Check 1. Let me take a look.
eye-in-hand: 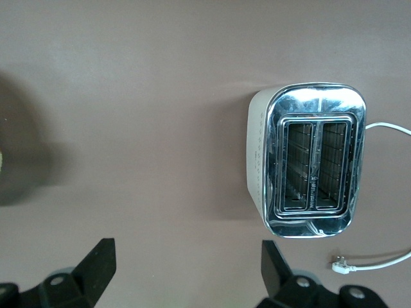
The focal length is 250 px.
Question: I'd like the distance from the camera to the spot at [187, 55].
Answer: Approximately 51.1cm.

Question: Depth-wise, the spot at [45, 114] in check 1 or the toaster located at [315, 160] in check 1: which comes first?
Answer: Closer: the toaster located at [315, 160] in check 1

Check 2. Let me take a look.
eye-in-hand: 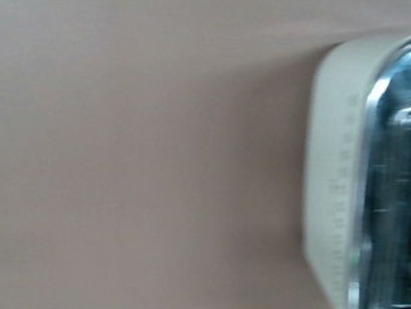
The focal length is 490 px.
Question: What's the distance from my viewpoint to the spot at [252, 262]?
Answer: 53.8cm from the camera.

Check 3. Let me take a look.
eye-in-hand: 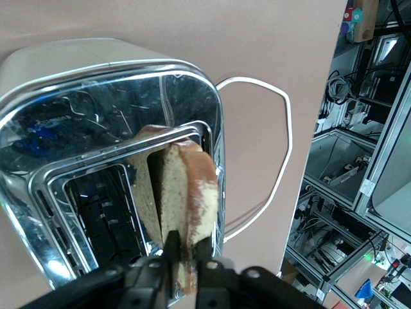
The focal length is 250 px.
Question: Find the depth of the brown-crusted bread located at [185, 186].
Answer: I'd estimate 14.1cm.

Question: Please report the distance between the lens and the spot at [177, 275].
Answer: Somewhere near 15.1cm.

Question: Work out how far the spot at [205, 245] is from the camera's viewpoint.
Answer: About 13.9cm from the camera.

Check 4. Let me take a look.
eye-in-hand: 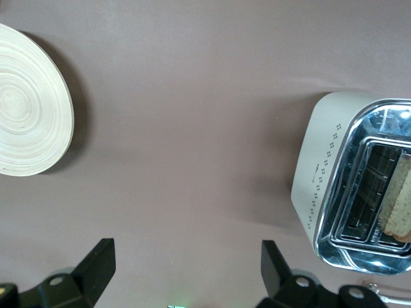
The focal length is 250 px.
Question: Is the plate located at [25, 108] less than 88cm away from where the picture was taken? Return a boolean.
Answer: true

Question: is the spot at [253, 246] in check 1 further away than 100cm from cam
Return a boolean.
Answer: false

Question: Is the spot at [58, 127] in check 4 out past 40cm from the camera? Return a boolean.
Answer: true

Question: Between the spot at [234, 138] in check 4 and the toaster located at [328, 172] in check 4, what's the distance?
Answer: approx 20.2cm

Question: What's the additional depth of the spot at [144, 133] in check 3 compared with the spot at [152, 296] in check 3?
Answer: It's 7.1cm farther away.

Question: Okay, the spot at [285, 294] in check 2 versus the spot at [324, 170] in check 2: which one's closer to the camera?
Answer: It's the spot at [324, 170] in check 2.

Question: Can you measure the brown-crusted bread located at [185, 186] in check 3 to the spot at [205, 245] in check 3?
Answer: Around 3.5cm, point to point.

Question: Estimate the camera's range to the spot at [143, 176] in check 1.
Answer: 56.6cm, roughly.

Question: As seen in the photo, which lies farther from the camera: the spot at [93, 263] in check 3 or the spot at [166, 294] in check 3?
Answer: The spot at [93, 263] in check 3.

